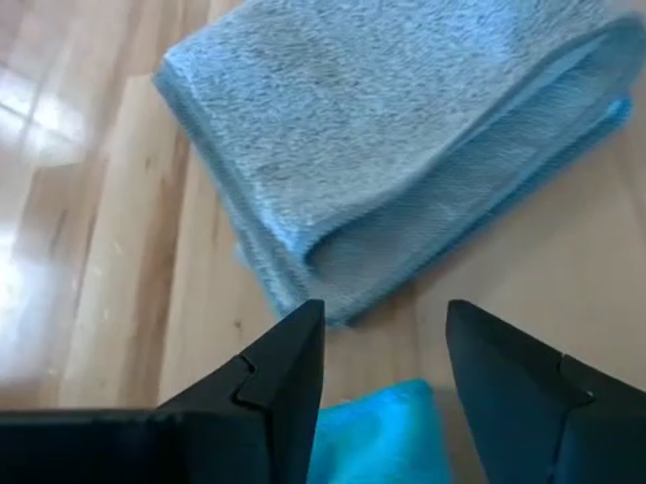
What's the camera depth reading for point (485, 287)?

14.5 centimetres

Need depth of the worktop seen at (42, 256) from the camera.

20.6 centimetres

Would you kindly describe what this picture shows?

A black two-fingered gripper is over a wooden surface with a folded light blue cloth and a brighter turquoise-blue piece of material between its fingers.

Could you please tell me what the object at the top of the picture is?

It is a folded light blue cloth, like a small towel.

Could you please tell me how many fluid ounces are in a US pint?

16 US fluid ounces

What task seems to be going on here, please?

Handling or folding cloths

